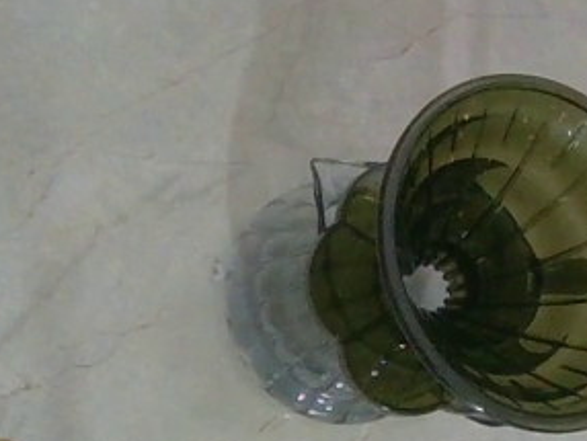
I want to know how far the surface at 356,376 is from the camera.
About 11.0 inches
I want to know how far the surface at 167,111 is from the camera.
About 15.2 inches
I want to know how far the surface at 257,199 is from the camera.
About 15.3 inches
